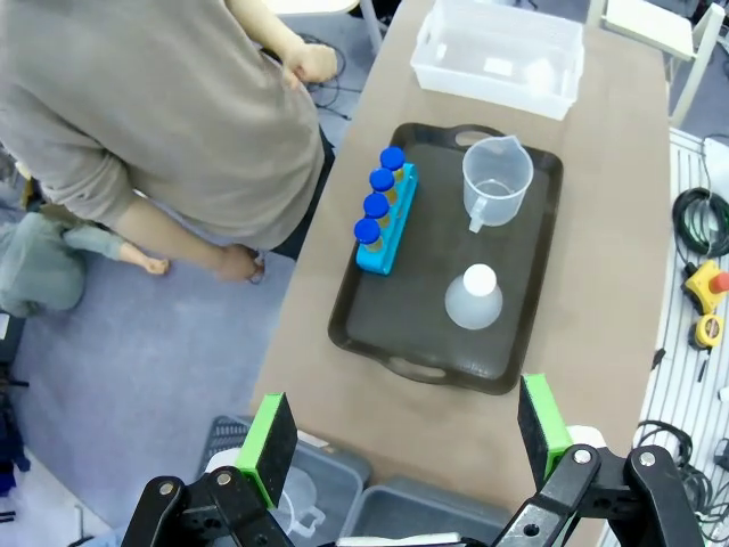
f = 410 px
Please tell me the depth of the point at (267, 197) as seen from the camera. 0.685 m
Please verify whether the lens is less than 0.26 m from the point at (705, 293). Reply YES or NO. NO
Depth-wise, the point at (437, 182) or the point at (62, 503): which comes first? The point at (437, 182)
